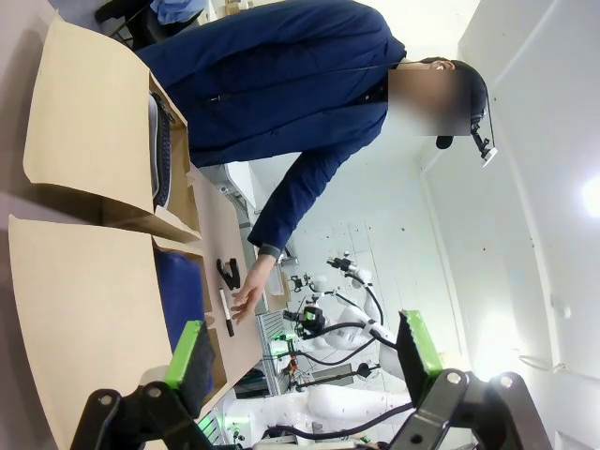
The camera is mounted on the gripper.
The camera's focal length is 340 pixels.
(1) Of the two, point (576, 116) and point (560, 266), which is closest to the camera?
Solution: point (576, 116)
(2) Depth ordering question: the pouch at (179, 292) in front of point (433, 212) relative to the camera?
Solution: yes
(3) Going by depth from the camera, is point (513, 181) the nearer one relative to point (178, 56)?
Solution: no
